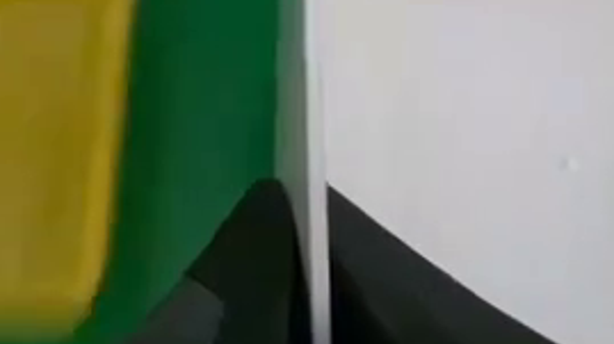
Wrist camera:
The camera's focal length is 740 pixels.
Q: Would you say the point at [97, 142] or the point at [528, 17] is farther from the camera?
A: the point at [528, 17]
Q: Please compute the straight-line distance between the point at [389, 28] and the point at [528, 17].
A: 0.041 m
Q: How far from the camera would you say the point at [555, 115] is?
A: 0.203 m
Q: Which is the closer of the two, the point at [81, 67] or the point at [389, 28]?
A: the point at [389, 28]
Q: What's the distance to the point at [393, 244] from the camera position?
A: 0.085 m
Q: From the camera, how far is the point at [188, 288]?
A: 0.073 m
